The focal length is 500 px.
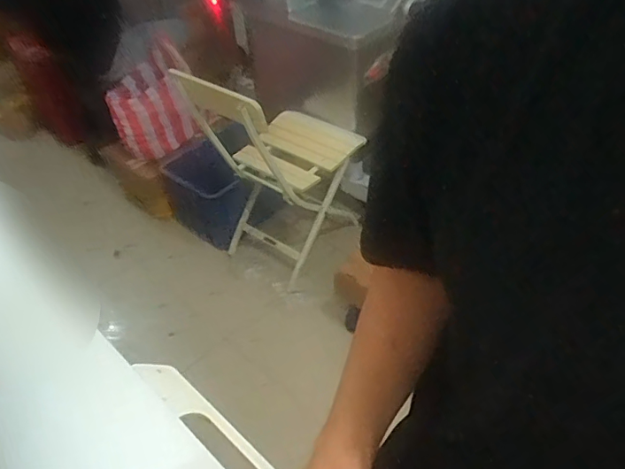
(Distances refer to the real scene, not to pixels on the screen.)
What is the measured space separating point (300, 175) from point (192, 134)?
1.951ft

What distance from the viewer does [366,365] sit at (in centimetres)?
43.8

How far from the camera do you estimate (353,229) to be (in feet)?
6.653

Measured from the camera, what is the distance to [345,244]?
6.319ft

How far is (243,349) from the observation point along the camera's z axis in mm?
1768

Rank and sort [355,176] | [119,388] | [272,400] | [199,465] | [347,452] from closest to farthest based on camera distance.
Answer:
[347,452] < [199,465] < [119,388] < [272,400] < [355,176]

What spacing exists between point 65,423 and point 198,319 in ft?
4.397

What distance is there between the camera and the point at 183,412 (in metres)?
0.528

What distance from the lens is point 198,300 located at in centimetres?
187.9

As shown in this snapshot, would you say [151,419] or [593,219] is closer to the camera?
[593,219]

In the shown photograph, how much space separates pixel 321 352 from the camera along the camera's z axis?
70.98 inches

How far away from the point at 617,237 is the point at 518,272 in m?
0.079

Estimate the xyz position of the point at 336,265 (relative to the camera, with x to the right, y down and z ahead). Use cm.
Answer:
(9.2, 11.5, 188.9)

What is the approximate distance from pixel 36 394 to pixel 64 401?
28 mm

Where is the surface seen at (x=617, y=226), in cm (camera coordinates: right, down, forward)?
(24.3, -0.6, 39.9)

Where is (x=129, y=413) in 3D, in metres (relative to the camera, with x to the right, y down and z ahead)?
(-0.192, 0.189, 0.528)

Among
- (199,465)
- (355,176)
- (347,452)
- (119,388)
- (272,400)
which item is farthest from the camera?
(355,176)

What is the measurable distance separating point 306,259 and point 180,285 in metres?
0.504

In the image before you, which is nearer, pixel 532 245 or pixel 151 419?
pixel 532 245

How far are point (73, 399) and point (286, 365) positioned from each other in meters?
1.279

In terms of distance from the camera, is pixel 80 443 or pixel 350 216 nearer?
pixel 80 443

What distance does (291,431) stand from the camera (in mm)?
1687

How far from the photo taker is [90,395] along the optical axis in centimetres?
53.3
